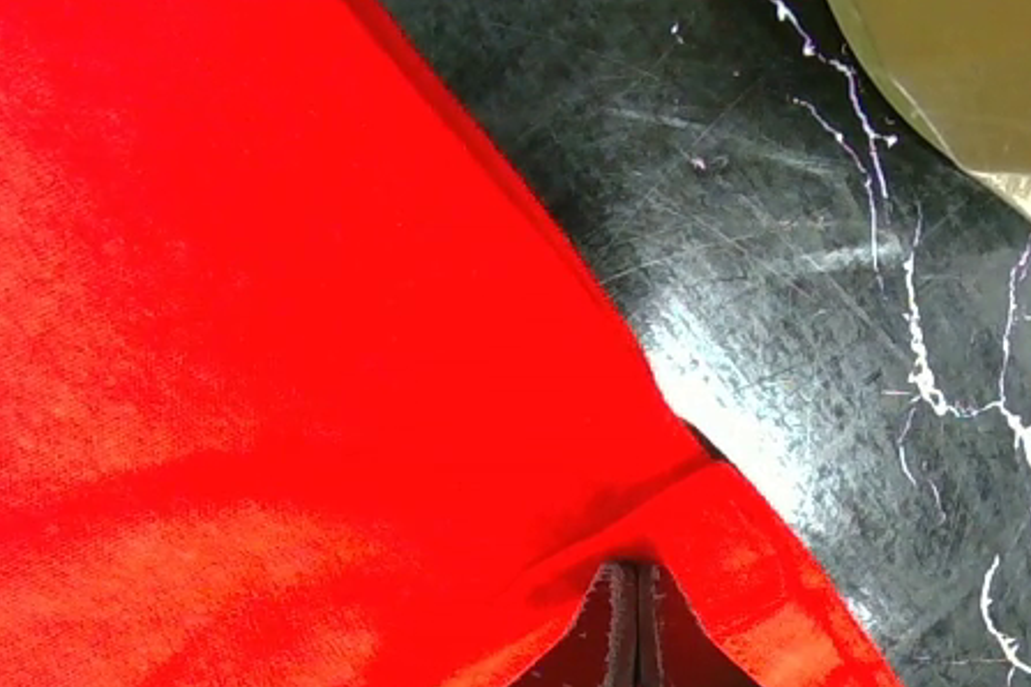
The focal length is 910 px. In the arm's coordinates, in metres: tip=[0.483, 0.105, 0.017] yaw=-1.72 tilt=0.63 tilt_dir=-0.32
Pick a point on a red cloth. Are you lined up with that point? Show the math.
Red cloth: at (245, 372)
Where the gripper would land if lowered straight down: (632, 580)
Offset right in the image ≈ -0.058 m
Offset up in the image ≈ 0.038 m
Image right, in the arm's axes = (cos(yaw), sin(yaw)) = (cos(-1.72), sin(-1.72)) = (-0.149, -0.989)
Image up, in the arm's axes = (-sin(yaw), cos(yaw)) = (0.989, -0.149)
Move = offset right * image right + offset up * image up = -0.058 * (-0.149, -0.989) + 0.038 * (0.989, -0.149) = (0.046, 0.052) m
Goal = tip + move = (0.483, 0.105) + (0.046, 0.052) = (0.529, 0.157) m
Distance to move = sqrt(0.046^2 + 0.052^2) = 0.069 m
Lined up (within 0.02 m)? 0.069 >= 0.02, so no
